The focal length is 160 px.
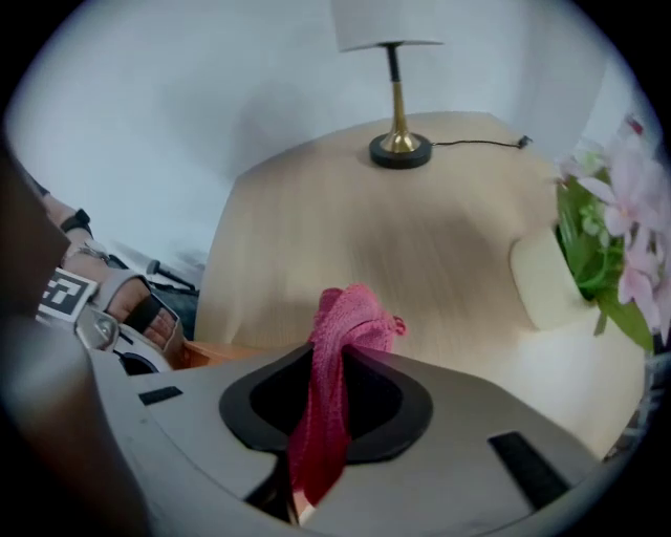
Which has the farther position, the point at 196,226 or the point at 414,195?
the point at 196,226

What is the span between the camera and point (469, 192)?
0.199 m

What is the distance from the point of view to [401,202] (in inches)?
9.02

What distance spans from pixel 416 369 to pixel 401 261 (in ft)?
0.487

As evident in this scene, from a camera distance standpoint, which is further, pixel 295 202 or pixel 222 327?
pixel 295 202

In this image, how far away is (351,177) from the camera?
286 millimetres

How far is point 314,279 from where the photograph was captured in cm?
22.2

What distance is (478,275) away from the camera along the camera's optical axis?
0.504 feet

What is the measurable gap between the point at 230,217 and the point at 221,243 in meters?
0.085

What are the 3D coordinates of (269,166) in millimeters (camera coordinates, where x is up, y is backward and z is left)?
(311, -426, 191)

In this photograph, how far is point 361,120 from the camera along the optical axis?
383 millimetres

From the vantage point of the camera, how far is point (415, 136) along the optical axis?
0.825ft

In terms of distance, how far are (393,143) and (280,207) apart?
0.864ft

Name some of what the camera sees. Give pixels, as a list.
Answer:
- pink cloth (350,320)

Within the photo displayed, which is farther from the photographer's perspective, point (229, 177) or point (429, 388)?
point (229, 177)

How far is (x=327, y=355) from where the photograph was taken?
0.305 ft

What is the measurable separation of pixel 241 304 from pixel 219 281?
9.5cm

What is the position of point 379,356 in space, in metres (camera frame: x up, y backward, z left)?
(-0.054, -0.085, -0.028)
